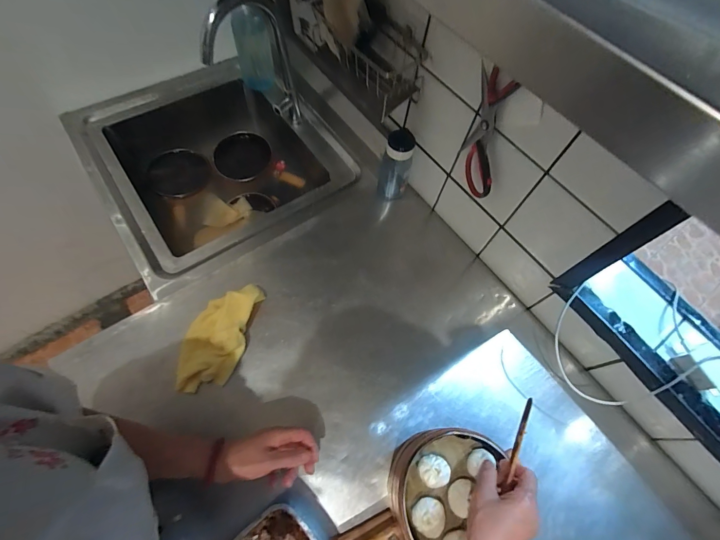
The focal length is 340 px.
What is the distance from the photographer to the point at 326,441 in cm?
58.5

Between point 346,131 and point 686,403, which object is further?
point 346,131

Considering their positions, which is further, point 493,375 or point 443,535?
point 493,375

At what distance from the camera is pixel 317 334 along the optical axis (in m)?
0.67

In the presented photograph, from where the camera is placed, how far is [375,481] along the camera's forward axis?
1.840ft

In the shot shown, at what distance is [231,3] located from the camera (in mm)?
624

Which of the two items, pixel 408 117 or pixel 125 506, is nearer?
pixel 125 506

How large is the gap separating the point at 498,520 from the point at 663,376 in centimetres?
37.7

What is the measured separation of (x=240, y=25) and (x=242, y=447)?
918 millimetres

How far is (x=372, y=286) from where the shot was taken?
70.8 cm

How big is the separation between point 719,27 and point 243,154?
3.527 feet

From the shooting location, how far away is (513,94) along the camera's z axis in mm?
484

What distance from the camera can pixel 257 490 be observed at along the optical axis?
561 millimetres

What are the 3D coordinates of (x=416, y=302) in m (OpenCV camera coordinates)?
(0.115, 0.067, 0.700)

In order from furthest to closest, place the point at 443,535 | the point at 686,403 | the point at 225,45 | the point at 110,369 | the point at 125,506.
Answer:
the point at 225,45 → the point at 110,369 → the point at 686,403 → the point at 443,535 → the point at 125,506

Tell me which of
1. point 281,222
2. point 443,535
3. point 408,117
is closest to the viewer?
point 443,535

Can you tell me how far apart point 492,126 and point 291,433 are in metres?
0.56

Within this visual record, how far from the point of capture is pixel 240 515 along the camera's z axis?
0.54 meters

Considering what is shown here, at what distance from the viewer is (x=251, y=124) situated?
1017mm

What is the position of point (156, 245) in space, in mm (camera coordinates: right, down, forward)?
(-444, -54, 745)

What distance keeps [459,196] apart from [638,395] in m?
0.50

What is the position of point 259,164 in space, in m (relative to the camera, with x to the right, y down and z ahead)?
(-0.316, -0.331, 1.074)

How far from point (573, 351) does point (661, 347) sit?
131 millimetres
